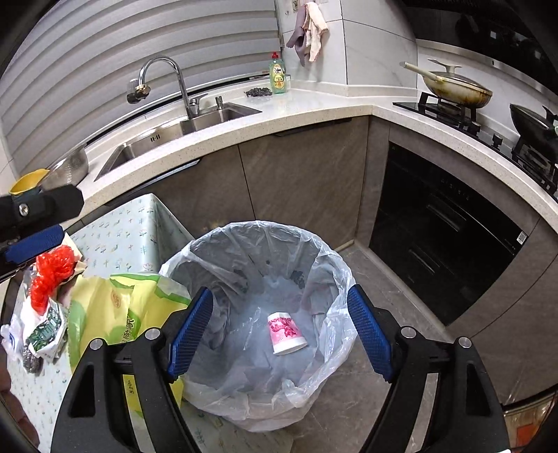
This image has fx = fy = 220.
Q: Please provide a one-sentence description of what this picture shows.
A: A robotic gripper is positioned in a kitchen, with an assortment of packaging on a surface to the left, a lined waste bin in the center, and countertops with a sink and a stove in the background.
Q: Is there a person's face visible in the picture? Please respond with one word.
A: No
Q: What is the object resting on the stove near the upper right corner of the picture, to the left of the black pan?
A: A light-colored pan with a lid
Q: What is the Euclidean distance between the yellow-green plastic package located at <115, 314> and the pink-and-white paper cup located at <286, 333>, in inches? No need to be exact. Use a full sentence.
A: The yellow-green plastic package located at <115, 314> and the pink-and-white paper cup located at <286, 333> sit about 14 in from each other.
